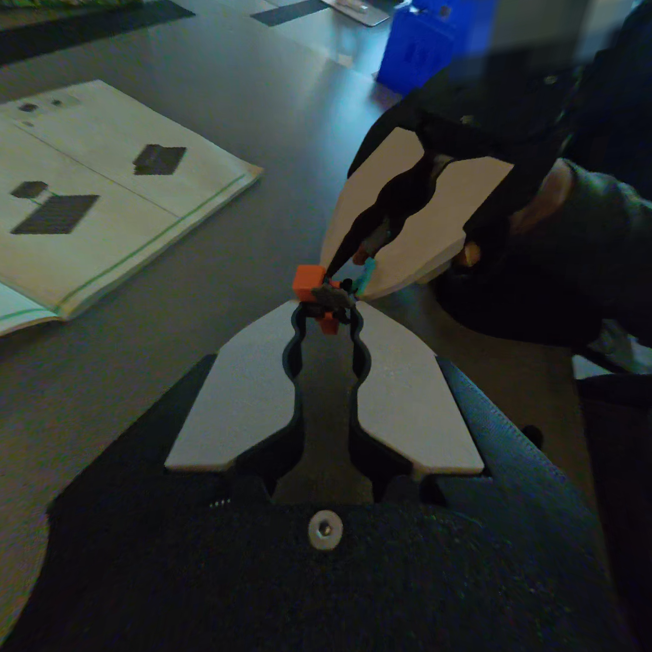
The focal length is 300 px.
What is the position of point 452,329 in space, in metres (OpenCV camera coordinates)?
(0.107, 0.002, 0.247)

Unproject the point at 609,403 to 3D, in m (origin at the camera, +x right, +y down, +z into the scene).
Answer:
(0.231, 0.062, 0.238)

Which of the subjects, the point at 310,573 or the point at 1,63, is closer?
the point at 310,573

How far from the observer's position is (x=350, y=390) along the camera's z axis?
0.635 feet

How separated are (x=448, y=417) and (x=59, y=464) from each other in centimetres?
16.7

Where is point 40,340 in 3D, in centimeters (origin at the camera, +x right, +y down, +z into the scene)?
(-14.9, 0.7, 15.9)

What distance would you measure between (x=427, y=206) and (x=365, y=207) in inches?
1.17

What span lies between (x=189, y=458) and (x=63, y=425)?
0.409 ft

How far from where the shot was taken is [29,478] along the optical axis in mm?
131

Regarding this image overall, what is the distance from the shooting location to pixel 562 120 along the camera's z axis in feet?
0.45

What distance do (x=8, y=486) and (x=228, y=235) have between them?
7.15 inches

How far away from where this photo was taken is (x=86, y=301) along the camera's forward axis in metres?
0.17

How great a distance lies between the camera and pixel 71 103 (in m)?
0.26

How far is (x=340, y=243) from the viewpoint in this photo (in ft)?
0.48

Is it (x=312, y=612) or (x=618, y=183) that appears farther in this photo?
(x=618, y=183)

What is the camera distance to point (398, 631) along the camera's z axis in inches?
1.55

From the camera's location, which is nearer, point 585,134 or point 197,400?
point 197,400

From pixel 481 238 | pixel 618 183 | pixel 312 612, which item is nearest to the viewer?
pixel 312 612

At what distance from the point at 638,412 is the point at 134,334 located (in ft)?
1.14

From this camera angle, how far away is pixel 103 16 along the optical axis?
34.8cm

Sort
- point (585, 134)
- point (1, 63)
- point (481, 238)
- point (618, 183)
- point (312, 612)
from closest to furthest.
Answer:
point (312, 612) → point (481, 238) → point (618, 183) → point (1, 63) → point (585, 134)

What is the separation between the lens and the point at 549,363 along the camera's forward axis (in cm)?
25.8

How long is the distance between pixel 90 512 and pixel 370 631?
52 mm
